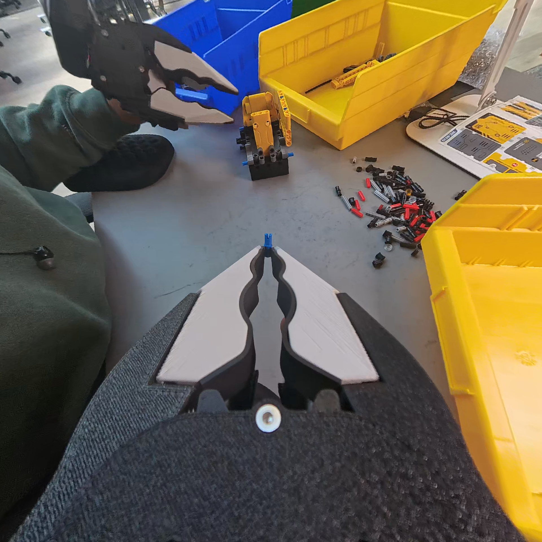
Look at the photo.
For the blue pin @ (267, 241) versus the spot at pixel (459, 86), closer to the camera is the blue pin @ (267, 241).
The actual distance between the blue pin @ (267, 241) and the yellow-and-black brick model @ (266, 135) is close to 8.7 inches.
The yellow-and-black brick model @ (266, 135) sits deeper in the scene than the spot at pixel (50, 250), by 3.3 inches.
Seen from the camera, the spot at pixel (439, 172) lies at a depth of 12.2 inches.
Of the spot at pixel (430, 83) and the spot at pixel (178, 320), the one in front from the camera's view is the spot at pixel (178, 320).
The estimated distance from the spot at pixel (430, 83) to the spot at pixel (178, 320) is 19.6 inches.
The range from the camera to the spot at pixel (252, 186) is 13.4 inches.
In this image, the depth of the spot at pixel (227, 102) is roughly 16.3 inches.
